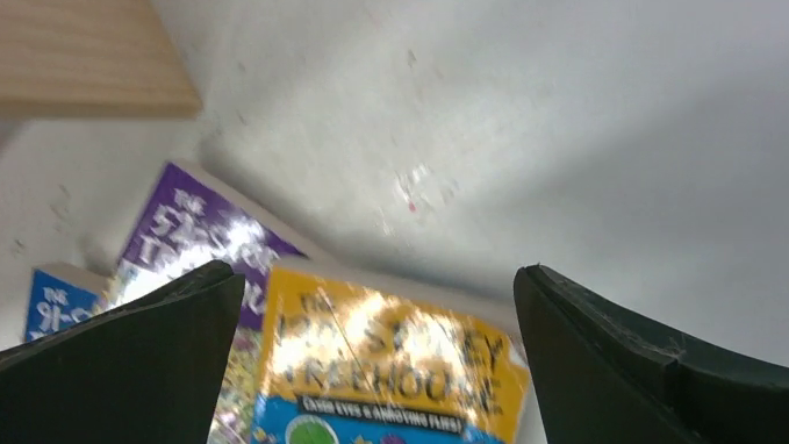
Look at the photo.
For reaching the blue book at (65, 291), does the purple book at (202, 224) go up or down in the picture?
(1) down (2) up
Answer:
1
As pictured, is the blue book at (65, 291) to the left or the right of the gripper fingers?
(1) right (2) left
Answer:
2
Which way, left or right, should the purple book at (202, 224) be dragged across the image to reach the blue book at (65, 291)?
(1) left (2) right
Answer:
1
